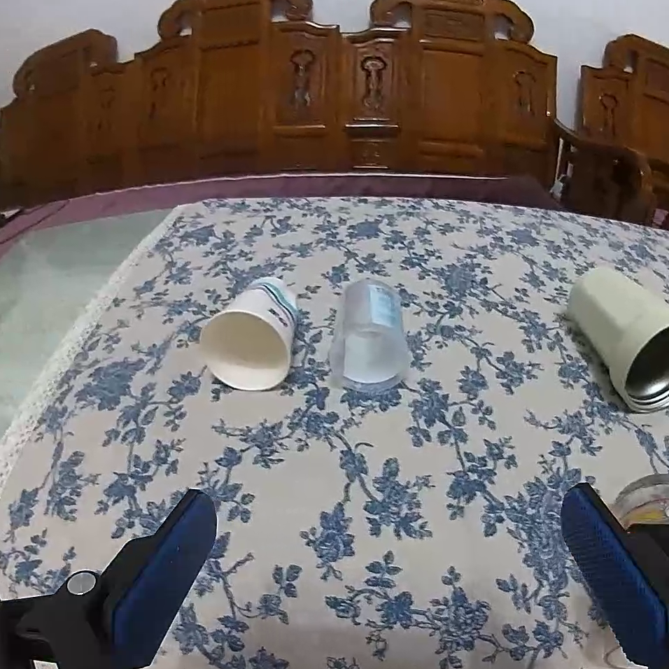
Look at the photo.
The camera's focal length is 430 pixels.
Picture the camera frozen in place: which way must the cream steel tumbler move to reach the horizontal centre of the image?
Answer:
Left
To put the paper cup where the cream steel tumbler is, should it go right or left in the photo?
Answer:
Right
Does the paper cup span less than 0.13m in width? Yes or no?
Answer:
Yes
